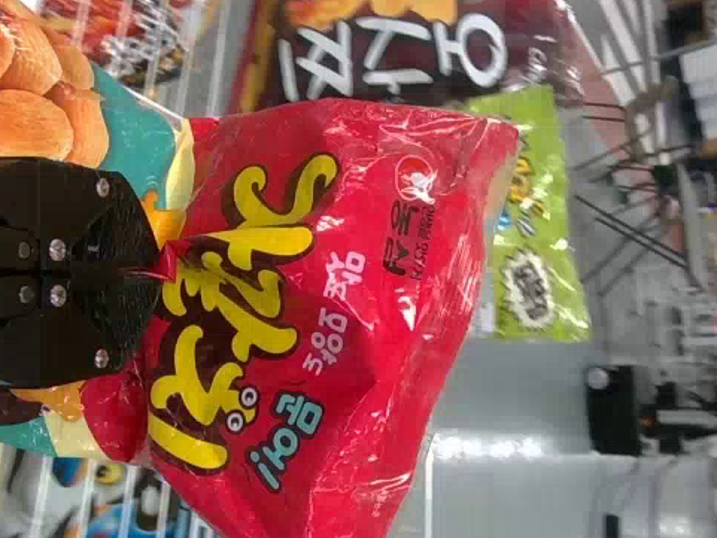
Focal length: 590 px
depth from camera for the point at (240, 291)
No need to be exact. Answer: Roughly 18 centimeters
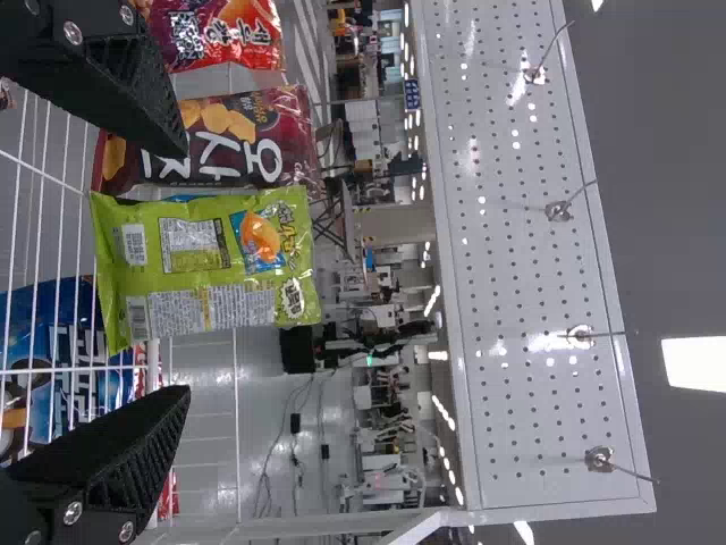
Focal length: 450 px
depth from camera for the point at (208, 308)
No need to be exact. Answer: Roughly 47 centimeters
